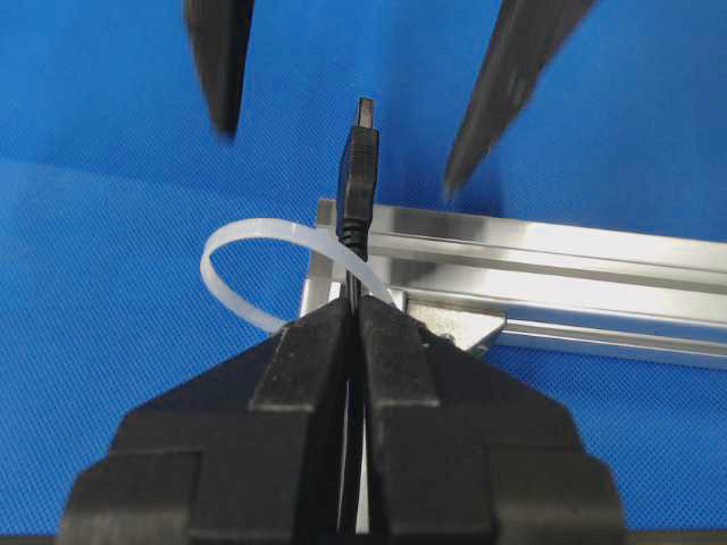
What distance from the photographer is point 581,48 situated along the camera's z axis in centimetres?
31.0

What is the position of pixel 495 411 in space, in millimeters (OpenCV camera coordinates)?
(16, 15, 86)

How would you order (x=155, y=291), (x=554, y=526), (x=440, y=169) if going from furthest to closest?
1. (x=440, y=169)
2. (x=155, y=291)
3. (x=554, y=526)

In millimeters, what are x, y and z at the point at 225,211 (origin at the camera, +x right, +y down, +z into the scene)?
(-46, -25, 257)

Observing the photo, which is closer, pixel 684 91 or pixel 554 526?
pixel 554 526

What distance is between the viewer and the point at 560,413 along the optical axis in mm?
86

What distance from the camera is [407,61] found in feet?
0.99

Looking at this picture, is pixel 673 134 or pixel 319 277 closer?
pixel 319 277

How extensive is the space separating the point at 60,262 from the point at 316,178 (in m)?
0.09

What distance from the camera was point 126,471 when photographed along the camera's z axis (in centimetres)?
7.4

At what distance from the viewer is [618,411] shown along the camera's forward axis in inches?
8.73

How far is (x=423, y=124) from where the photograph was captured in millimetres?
282

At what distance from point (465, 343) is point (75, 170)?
154 mm

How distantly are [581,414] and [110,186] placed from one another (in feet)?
0.57

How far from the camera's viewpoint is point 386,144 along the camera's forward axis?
276mm

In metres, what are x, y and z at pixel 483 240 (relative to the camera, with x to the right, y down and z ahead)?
(0.037, -0.013, 0.217)

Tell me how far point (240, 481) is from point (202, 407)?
0.054 ft

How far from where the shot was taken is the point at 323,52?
0.988ft

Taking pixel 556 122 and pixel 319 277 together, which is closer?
pixel 319 277

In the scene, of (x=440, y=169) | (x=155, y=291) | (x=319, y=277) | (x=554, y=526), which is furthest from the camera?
(x=440, y=169)

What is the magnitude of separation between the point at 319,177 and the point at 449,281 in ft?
0.26

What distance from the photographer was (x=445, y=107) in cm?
28.7

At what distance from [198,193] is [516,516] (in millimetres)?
211
